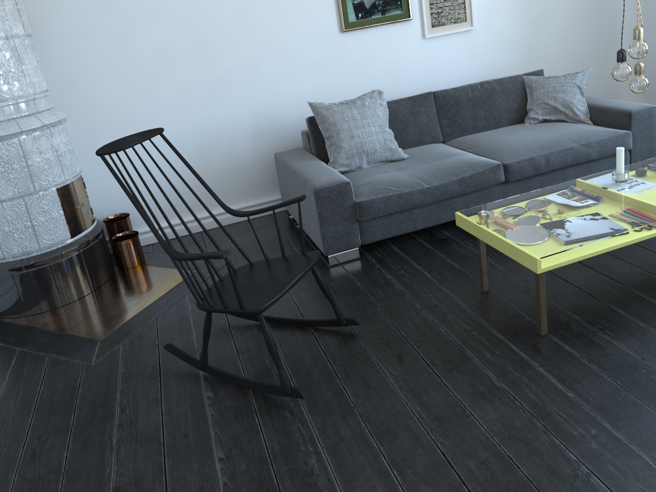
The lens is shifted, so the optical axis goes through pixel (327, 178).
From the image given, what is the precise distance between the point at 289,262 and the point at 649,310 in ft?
5.03

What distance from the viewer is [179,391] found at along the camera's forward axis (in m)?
2.33

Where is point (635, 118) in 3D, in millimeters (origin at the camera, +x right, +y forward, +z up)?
(1980, 3629, 385)

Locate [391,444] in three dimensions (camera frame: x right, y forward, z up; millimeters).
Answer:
(210, 1881, -887)

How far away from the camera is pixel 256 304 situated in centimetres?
213

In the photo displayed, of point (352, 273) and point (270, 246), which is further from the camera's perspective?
point (270, 246)

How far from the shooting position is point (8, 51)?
2994 millimetres

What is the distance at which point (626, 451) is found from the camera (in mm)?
1710

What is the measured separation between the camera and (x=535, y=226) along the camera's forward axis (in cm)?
1122

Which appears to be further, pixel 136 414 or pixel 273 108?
pixel 273 108

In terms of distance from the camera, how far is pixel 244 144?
406 cm

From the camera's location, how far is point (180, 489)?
6.01ft

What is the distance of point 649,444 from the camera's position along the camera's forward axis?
1724mm

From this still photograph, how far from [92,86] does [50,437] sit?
2.23 m

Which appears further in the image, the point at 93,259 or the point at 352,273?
the point at 93,259

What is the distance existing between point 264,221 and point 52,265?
56.3 inches

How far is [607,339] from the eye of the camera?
2.23 m

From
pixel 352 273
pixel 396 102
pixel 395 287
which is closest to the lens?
pixel 395 287

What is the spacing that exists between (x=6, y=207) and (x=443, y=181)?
2431mm

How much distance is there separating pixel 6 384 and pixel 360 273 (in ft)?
5.83

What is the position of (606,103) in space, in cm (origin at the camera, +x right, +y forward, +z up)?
(192, 388, 52)

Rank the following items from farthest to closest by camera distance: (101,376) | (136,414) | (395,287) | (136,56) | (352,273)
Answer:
(136,56), (352,273), (395,287), (101,376), (136,414)

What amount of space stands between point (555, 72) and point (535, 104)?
33.5 inches
